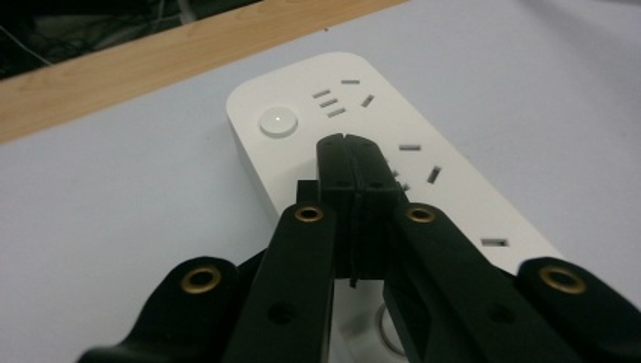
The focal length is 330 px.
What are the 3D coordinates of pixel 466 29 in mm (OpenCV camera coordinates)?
(98, -102, 219)

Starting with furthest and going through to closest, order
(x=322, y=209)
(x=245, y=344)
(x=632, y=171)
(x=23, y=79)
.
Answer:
(x=23, y=79)
(x=632, y=171)
(x=322, y=209)
(x=245, y=344)

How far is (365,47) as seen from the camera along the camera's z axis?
0.695ft

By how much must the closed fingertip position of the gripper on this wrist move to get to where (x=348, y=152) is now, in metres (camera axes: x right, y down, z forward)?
(-0.001, -0.011, -0.011)

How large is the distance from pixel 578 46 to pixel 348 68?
0.527 feet

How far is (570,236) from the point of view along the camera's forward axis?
5.20 inches

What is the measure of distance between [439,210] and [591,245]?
97 mm

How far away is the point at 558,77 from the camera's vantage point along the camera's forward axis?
188mm

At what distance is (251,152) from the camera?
0.126 meters

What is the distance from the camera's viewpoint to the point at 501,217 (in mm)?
106

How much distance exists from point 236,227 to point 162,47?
194 millimetres

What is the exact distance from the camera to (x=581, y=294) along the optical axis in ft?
0.182

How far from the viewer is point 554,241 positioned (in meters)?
0.131

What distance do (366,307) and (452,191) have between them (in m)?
0.052

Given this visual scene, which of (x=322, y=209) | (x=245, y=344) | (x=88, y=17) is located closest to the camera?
(x=245, y=344)

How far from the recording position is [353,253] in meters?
0.085

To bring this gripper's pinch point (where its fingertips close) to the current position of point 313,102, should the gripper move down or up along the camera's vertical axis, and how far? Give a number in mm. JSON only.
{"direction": "up", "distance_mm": 36}

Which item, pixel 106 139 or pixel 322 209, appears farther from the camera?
pixel 106 139

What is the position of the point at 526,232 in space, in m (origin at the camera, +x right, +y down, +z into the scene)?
(0.065, 0.016, 0.102)

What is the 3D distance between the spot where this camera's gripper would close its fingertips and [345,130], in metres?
0.028

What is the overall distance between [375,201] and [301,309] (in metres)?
0.037

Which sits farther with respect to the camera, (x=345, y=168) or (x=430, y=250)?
(x=345, y=168)

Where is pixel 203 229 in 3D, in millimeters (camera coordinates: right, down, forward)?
(-51, 20, 142)

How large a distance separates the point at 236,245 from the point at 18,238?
0.098 metres

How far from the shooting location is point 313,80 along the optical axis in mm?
147

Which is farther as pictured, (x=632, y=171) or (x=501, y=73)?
(x=501, y=73)

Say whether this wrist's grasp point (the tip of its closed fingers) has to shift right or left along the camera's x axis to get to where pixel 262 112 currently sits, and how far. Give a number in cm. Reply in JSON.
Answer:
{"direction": "left", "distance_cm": 3.4}
